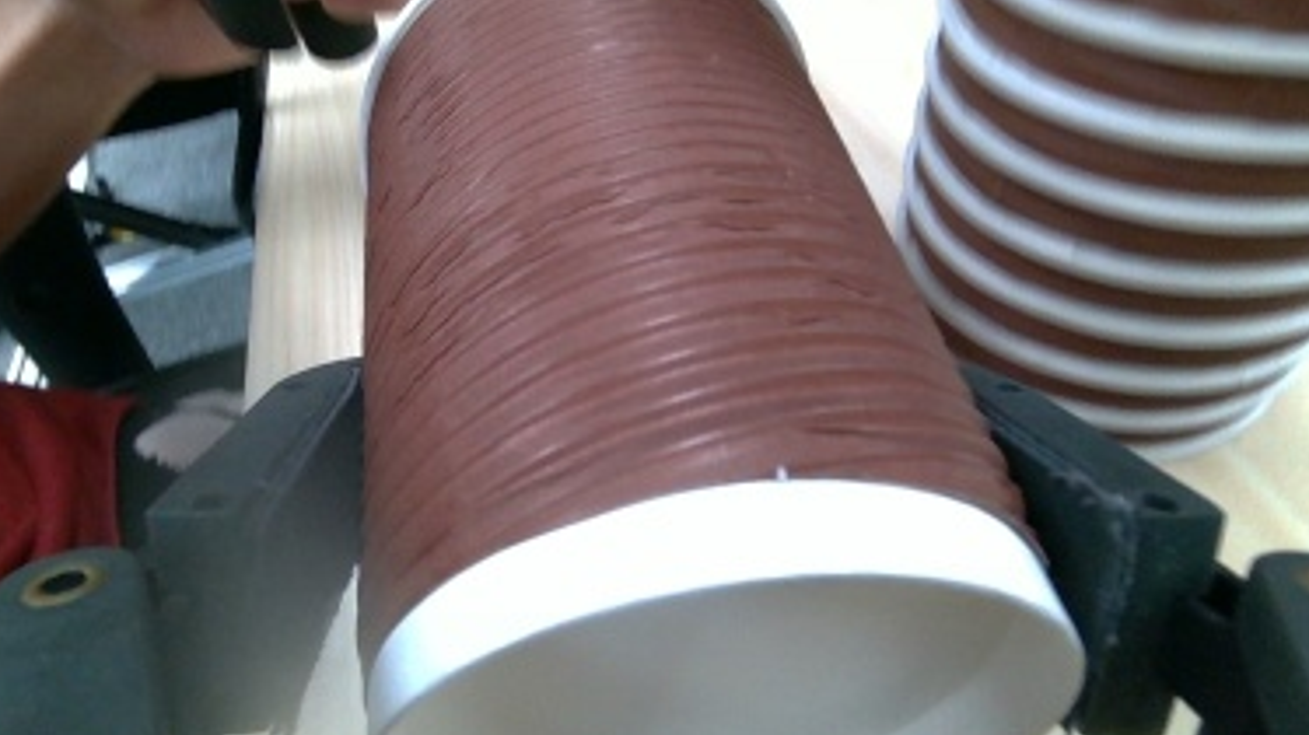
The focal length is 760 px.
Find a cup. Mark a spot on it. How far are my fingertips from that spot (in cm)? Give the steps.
Where the fingertips would meet: pixel (633, 403), depth ~ 11.2 cm
Cup: pixel (621, 292), depth ~ 6.4 cm
Ahead = object depth - fingertip depth = 6.4 - 11.2 = -4.8 cm
Right of the fingertips ~ -0.5 cm
Down from the fingertips ~ -1.2 cm
Total distance = sqrt(ahead**2 + right**2 + down**2) = sqrt((-4.8)**2 + (-0.5)**2 + (-1.2)**2) = 5.0 cm
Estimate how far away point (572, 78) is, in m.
0.08
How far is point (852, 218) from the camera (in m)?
0.08
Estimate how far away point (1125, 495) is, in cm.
6.3
